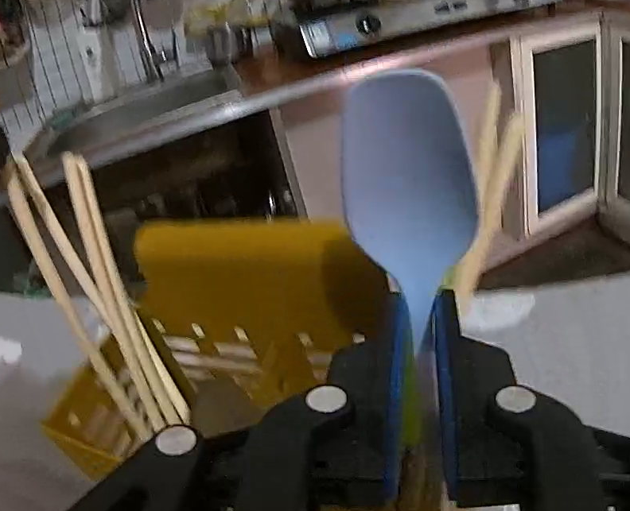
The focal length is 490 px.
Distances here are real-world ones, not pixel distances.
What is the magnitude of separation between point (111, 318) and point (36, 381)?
249 mm

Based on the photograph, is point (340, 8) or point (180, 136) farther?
point (340, 8)

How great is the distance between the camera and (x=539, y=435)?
67mm

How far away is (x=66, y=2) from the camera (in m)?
1.156

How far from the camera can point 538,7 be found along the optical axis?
105.7 cm

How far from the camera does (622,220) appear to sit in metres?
1.297

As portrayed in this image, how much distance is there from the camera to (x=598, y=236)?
1.375 meters

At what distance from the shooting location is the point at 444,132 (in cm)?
10.4

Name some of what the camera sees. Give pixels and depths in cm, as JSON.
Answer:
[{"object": "yellow holder", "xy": [249, 268], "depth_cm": 17.9}, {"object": "light blue spoon", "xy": [410, 172], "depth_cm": 11.1}]

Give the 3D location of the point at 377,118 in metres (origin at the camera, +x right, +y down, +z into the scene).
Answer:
(0.014, -0.031, 0.107)

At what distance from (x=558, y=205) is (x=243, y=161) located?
3.033 ft

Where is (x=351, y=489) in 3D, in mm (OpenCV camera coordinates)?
(4, 37, 71)

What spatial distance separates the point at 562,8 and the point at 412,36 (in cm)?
46.7

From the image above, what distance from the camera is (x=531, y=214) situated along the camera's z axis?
1.290 meters

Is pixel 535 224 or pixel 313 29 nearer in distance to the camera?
pixel 313 29

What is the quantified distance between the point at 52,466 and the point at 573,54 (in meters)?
1.335

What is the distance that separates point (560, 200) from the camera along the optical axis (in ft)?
4.326
